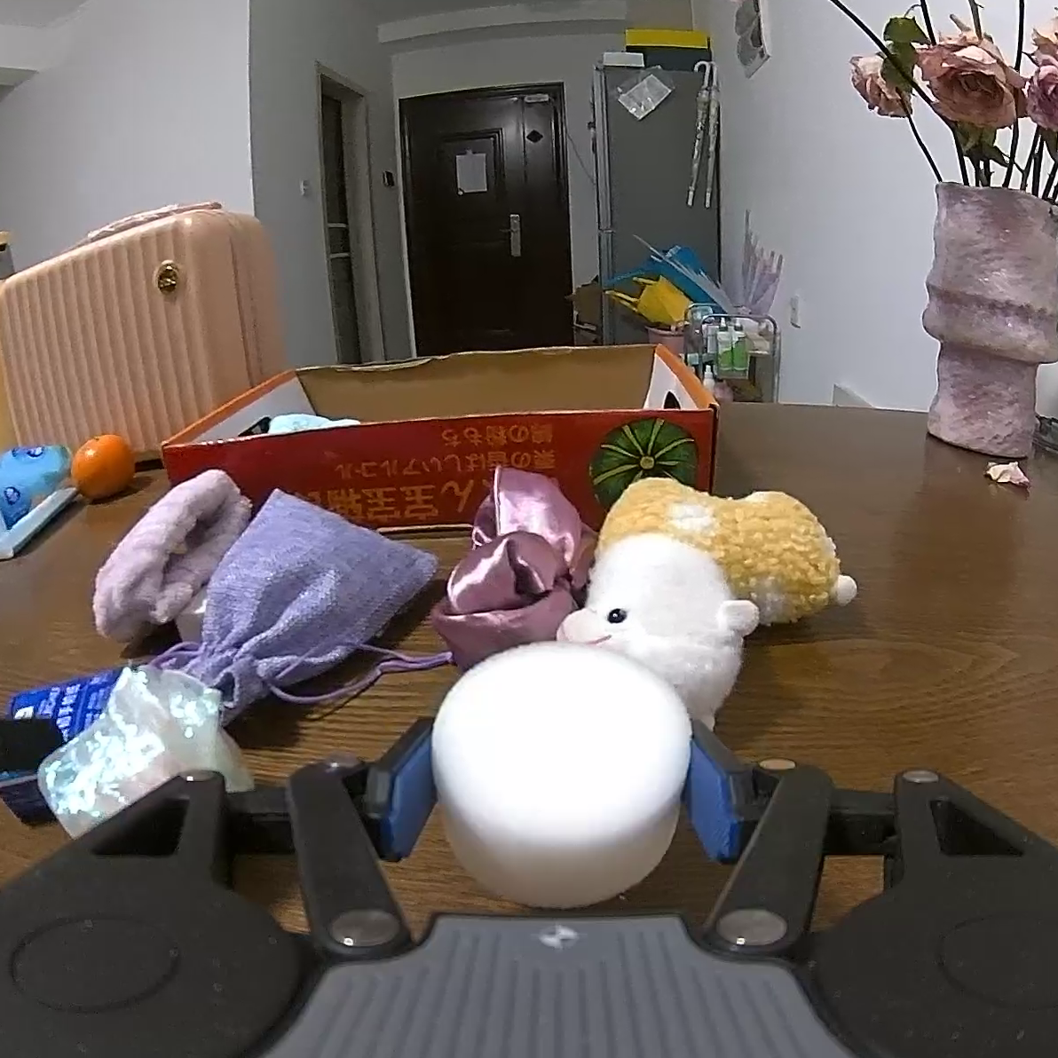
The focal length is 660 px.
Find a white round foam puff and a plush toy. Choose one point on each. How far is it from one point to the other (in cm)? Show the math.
White round foam puff: pixel (556, 745), depth: about 12.0 cm
Plush toy: pixel (690, 568), depth: about 23.0 cm
Difference across the image: about 5.7 cm
Depth difference = 23.0 - 12.0 = 11.0 cm
Distance = sqrt(difference across the image^2 + depth difference^2) = sqrt(5.7^2 + 11.0^2) = 12.4 cm
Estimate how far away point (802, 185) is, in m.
1.511
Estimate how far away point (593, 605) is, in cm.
22.6
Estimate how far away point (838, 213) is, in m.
1.301
